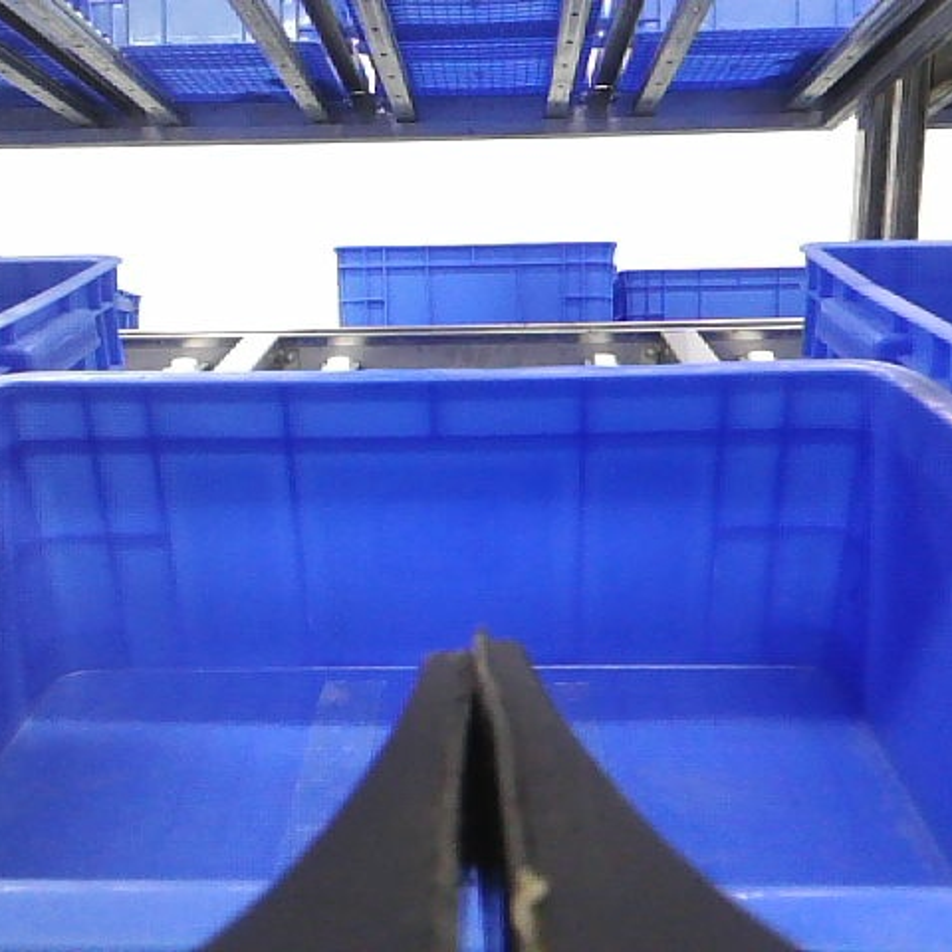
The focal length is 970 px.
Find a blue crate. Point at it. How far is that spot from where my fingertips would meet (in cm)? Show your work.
Where the fingertips would meet: pixel (480, 721), depth ≈ 11.7 cm
Blue crate: pixel (437, 282), depth ≈ 152.0 cm
Ahead = object depth - fingertip depth = 152.0 - 11.7 = 140.3 cm
Right of the fingertips ≈ -3.2 cm
Down from the fingertips ≈ -29.8 cm
Total distance = √(ahead² + right² + down²) = √(140.3² + (-3.2)² + (-29.8)²) = 143.5 cm
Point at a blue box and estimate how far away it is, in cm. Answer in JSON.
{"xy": [935, 292], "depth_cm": 76.3}
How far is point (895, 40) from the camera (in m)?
1.745
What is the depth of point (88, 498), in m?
0.475
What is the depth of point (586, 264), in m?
1.506
